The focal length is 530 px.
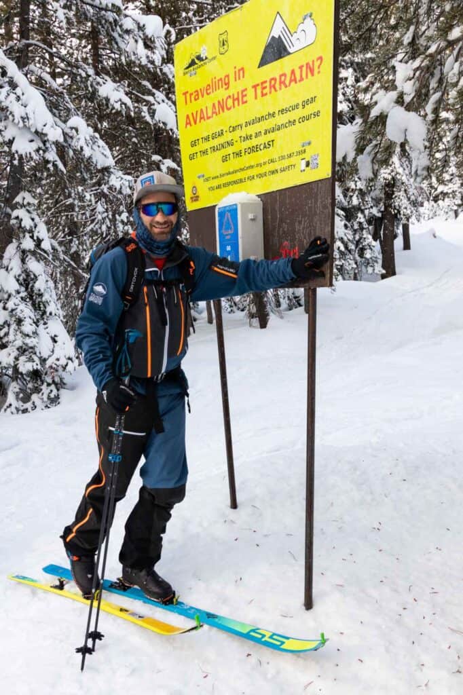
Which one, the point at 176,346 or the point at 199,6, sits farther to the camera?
the point at 199,6

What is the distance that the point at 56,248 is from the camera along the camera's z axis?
9.32 meters

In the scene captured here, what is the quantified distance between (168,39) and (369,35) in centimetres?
845

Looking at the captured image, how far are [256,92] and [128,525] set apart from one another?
3.05 meters

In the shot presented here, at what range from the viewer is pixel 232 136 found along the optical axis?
3.87m

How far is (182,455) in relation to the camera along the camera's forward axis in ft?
11.4

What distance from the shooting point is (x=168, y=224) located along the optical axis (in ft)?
10.6

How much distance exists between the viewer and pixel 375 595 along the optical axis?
3.33 meters

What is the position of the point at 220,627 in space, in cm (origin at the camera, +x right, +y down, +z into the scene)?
(-7, 164, 308)

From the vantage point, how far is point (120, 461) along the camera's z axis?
3.27 metres

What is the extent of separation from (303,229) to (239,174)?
2.69ft

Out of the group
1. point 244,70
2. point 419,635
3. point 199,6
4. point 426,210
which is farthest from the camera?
point 426,210

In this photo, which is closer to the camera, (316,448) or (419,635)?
(419,635)

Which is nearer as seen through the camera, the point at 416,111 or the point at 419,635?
the point at 419,635

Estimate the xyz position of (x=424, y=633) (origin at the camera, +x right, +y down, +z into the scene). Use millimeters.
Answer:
(1112, 1647, 3027)

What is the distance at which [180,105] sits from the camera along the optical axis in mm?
4375

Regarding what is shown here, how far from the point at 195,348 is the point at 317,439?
6447 millimetres

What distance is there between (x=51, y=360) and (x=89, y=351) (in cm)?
622

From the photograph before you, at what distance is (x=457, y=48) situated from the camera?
4.29 metres

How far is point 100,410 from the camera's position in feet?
11.0

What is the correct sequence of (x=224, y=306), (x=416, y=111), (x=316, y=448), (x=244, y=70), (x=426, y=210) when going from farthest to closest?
(x=426, y=210)
(x=224, y=306)
(x=316, y=448)
(x=416, y=111)
(x=244, y=70)

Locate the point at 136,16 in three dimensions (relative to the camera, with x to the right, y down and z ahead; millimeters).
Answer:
(-1748, -6107, 9703)

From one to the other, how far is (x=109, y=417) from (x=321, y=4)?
2.72 metres
